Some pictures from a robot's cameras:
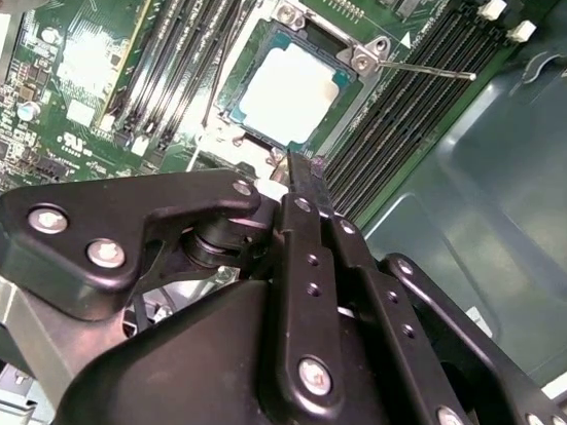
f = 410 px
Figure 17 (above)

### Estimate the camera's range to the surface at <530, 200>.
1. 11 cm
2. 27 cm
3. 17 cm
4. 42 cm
3

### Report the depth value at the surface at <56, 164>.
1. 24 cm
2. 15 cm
1

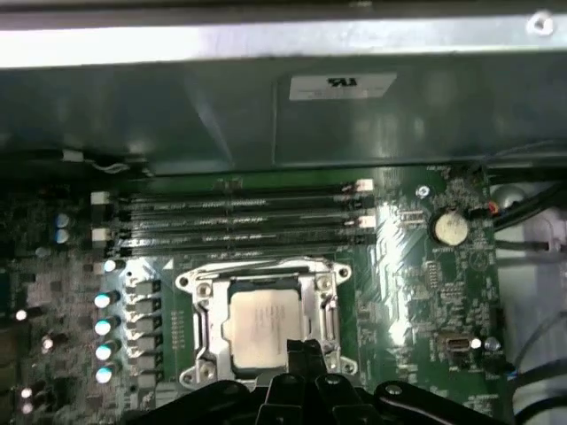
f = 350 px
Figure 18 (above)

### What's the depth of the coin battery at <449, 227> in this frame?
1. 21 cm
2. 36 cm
1

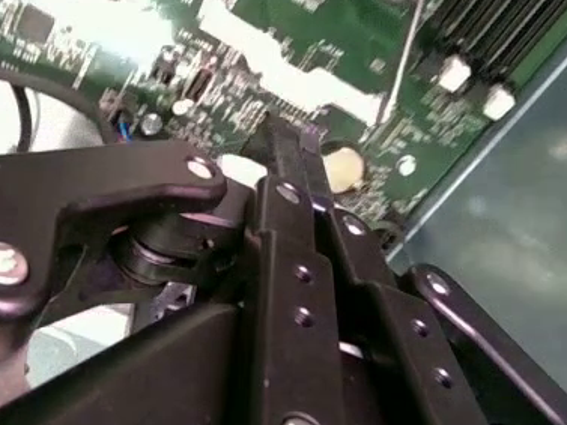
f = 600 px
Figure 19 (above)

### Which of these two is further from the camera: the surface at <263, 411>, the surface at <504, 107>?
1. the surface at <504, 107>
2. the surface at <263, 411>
1

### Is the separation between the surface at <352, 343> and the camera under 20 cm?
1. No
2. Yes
2

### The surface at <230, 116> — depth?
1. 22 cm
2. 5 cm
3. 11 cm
1

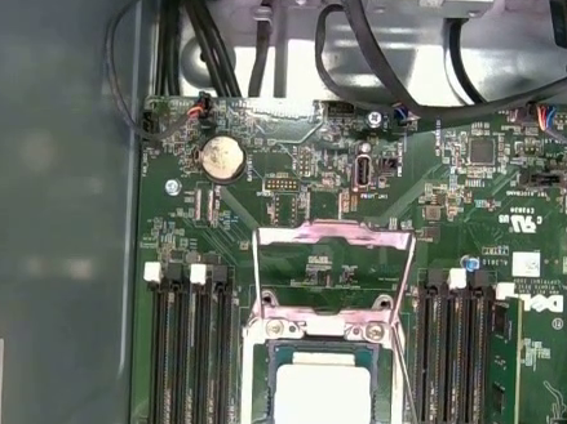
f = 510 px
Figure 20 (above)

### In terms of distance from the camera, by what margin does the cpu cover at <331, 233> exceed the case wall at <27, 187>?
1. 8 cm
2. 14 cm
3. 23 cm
1

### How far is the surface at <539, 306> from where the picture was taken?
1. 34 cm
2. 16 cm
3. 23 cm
3

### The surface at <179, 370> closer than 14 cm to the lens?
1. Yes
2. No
2

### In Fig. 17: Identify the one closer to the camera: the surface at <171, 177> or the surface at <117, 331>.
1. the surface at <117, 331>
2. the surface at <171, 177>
1

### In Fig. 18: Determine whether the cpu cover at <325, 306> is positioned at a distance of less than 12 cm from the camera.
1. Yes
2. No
2

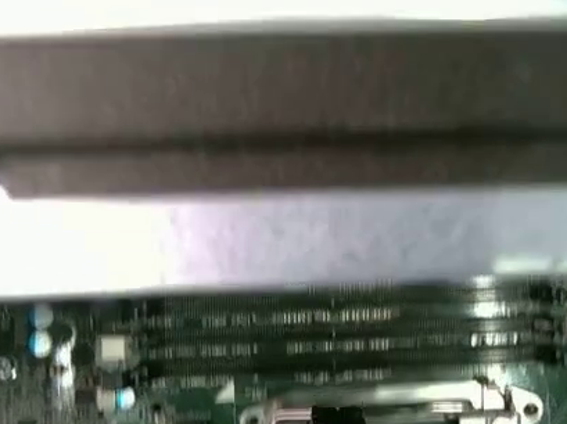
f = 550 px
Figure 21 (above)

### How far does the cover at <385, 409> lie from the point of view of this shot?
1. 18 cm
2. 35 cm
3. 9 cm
1

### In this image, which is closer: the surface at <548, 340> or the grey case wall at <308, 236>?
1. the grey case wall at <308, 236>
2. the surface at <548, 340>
1

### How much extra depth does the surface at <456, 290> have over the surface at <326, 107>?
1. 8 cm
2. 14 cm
2

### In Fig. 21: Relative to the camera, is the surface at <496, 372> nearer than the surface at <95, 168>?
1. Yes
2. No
2

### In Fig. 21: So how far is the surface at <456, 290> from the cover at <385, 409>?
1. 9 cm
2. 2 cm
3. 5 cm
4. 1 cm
3

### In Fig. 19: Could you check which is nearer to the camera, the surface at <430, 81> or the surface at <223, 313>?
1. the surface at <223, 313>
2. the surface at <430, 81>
1

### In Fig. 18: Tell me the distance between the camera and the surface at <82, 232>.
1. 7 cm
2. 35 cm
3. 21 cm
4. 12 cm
3

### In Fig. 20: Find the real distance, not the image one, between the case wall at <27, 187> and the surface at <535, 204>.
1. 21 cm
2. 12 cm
1

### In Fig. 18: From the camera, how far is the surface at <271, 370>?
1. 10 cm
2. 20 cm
2

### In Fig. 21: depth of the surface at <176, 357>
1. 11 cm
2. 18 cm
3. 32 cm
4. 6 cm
2

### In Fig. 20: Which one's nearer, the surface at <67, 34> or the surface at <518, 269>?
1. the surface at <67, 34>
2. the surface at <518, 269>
1

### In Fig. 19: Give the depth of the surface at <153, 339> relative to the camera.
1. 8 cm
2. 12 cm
1

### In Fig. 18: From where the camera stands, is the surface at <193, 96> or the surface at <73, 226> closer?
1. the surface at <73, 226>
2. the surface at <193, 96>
2

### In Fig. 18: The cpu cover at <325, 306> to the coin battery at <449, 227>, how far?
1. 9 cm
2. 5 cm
1

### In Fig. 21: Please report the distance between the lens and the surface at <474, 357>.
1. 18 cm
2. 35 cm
1

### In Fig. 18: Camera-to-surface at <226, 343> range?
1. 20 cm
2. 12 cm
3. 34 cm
1

